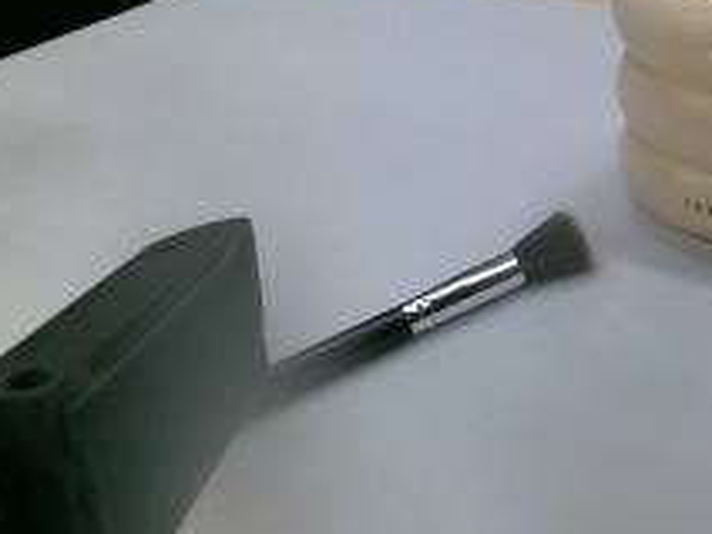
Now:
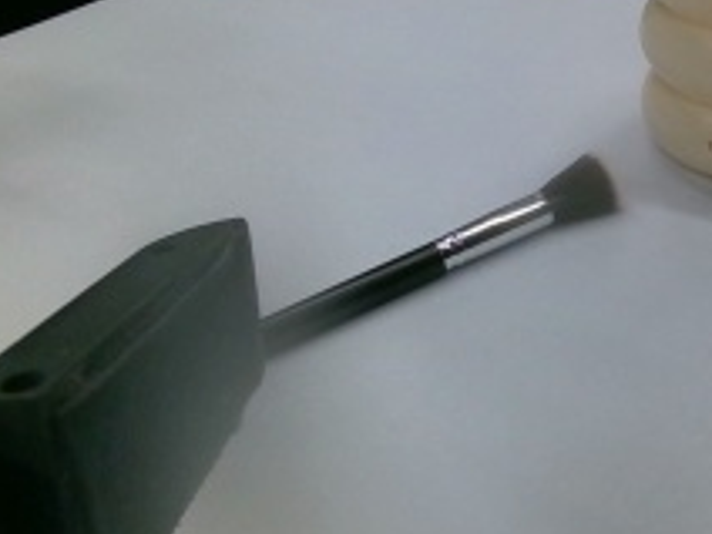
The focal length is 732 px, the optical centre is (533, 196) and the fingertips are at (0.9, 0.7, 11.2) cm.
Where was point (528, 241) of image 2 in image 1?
[498, 302]
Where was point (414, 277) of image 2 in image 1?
[383, 341]
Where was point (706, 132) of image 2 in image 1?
[683, 190]
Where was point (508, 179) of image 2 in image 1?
[482, 234]
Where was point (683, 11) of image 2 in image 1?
[658, 68]
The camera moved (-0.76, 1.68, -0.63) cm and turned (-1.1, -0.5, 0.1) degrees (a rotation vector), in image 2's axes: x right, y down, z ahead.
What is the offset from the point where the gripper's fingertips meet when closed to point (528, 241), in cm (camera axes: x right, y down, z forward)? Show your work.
In image 1: (498, 302)
Lens distortion: small
Corrected for the turn = (498, 302) rotated by (1.1, 0.5, -0.1) degrees = (505, 288)
Shift in y = 288 - 241 = 47 px
Pixels from centre = 288 - 196 = 92 px
Depth = (focal length × move down - pixels from centre × move ahead) / shift = (732 × 1.68 - 92 × (-0.63)) / 47 = (1229.76 - (-57.96)) / 47 = 1287.72 / 47 = 27.4 cm
Right of the camera = (x - centre x) × depth / focal length = (528 - 533) × 27.4 / 732 = -0.2 cm
Down from the camera = (y - centre y) × depth / focal length = (241 - 196) × 27.4 / 732 = 1.7 cm
Offset = (right, down, depth) - fingertips = (-0.2, 1.7, 27.4) - (0.9, 0.7, 11.2) = (-1.1, 1.0, 16.2) cm
Is that point where the fingertips would close? no
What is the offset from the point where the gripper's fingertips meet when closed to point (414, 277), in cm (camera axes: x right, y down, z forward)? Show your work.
In image 1: (383, 341)
Lens distortion: small
Corrected for the turn = (383, 341) rotated by (1.1, 0.5, -0.1) degrees = (390, 326)
Shift in y = 326 - 277 = 49 px
Pixels from centre = 326 - 196 = 130 px
Depth = (focal length × move down - pixels from centre × move ahead) / shift = (732 × 1.68 - 130 × (-0.63)) / 49 = (1229.76 - (-81.9)) / 49 = 1311.66 / 49 = 26.8 cm
Right of the camera = (x - centre x) × depth / focal length = (414 - 533) × 26.8 / 732 = -4.4 cm
Down from the camera = (y - centre y) × depth / focal length = (277 - 196) × 26.8 / 732 = 3.0 cm
Offset = (right, down, depth) - fingertips = (-4.4, 3.0, 26.8) - (0.9, 0.7, 11.2) = (-5.3, 2.3, 15.6) cm
Is that point where the fingertips would close? no
